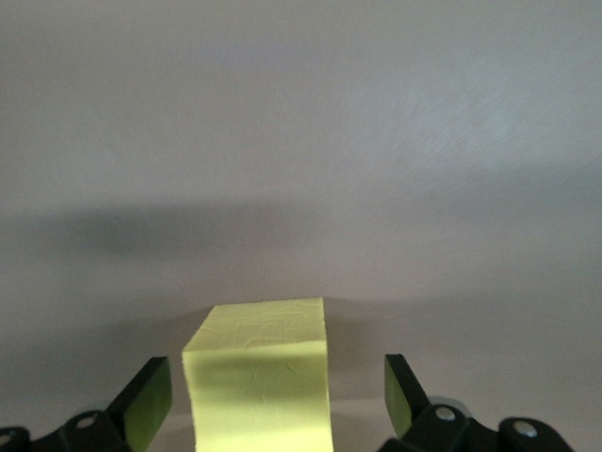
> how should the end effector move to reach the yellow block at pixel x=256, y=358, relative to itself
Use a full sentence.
In the end effector's own frame, reaching the yellow block at pixel x=256, y=358 takes a move of 0.4 inches to the left, 0.2 inches up and 0.3 inches back.
